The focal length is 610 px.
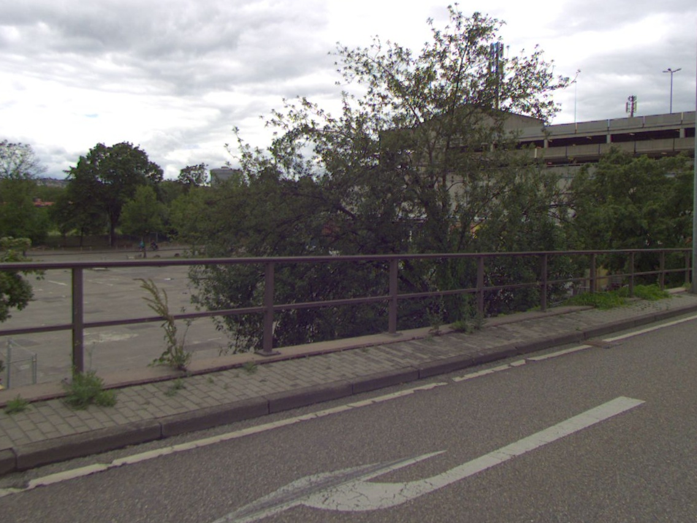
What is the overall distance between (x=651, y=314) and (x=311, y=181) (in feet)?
21.5

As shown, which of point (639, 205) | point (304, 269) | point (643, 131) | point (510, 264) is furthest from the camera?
point (643, 131)

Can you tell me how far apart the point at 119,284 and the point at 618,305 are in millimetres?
49170

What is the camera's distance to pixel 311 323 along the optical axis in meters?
12.8

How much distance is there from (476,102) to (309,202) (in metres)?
3.35

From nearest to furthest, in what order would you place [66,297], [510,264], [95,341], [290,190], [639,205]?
[290,190] < [510,264] < [639,205] < [95,341] < [66,297]

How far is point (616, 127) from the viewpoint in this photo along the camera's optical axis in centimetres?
7455

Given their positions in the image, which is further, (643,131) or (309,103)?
(643,131)

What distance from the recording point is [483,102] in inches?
418

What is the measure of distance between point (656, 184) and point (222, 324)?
23.7 metres

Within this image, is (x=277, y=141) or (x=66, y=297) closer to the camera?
(x=277, y=141)

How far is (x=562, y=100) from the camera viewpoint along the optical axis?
9.00 metres

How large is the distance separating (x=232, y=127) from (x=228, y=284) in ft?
8.60

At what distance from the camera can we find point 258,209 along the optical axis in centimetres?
1035

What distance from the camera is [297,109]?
40.1 ft

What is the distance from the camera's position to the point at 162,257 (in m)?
5.49

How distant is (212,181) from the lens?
10624 millimetres

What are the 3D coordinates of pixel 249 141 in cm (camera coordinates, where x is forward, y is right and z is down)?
(1066, -178, -206)

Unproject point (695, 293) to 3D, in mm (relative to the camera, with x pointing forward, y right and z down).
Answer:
(14650, 8033, 697)

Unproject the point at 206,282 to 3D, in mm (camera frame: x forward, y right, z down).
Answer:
(10816, -2544, 358)

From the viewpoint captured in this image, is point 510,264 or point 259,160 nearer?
point 259,160

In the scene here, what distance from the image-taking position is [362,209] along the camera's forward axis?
9494 millimetres

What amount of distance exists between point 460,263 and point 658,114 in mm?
70291
